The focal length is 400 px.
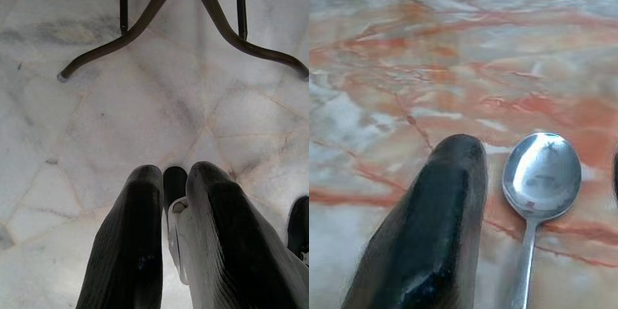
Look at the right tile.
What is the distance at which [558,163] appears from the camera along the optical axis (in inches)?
7.12

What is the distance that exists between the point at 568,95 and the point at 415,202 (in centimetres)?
22.7

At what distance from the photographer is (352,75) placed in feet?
0.99

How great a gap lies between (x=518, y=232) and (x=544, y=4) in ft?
1.25

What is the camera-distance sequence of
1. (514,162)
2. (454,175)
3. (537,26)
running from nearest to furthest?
1. (454,175)
2. (514,162)
3. (537,26)

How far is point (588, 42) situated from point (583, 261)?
272 mm

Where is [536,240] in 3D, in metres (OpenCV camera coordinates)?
(0.030, 0.035, 0.159)

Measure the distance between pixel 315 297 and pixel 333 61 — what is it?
228 mm

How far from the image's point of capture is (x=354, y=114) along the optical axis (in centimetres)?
25.2

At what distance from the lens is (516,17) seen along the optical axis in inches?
16.93

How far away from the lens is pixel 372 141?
226 mm

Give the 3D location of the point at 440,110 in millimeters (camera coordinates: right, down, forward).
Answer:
(-14, -28, 255)

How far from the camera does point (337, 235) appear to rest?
164 mm

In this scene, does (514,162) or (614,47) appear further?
(614,47)

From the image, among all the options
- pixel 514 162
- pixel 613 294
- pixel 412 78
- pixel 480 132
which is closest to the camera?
pixel 613 294

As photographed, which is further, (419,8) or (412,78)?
(419,8)

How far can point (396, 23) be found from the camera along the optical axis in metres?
0.41

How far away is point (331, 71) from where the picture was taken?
1.004ft

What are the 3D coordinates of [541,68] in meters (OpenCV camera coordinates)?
(0.062, -0.067, 0.313)

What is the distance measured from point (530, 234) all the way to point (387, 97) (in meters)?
0.15

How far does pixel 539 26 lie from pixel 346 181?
28.4cm

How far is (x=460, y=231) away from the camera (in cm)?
6.3
